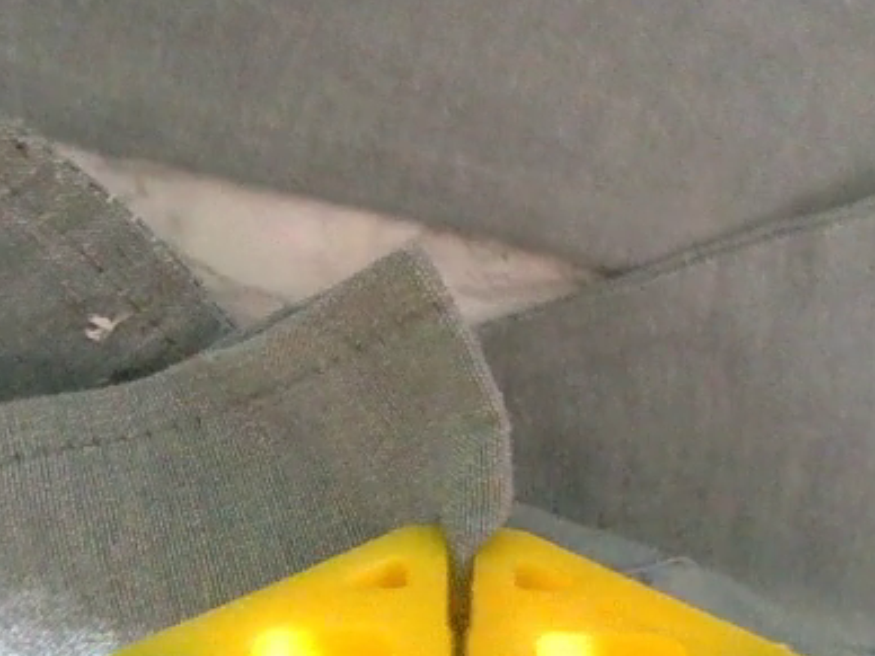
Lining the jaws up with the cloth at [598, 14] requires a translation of 21 millimeters to the right and 43 millimeters up.
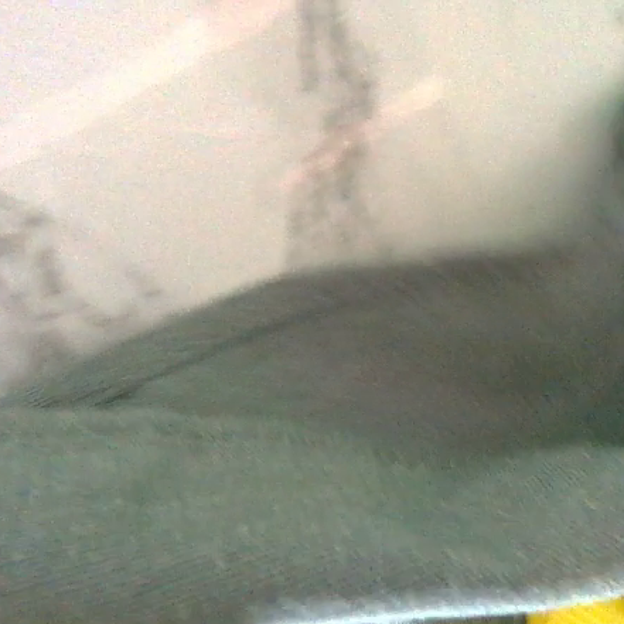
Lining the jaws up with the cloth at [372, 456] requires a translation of 1 millimeter to the left and 15 millimeters up.
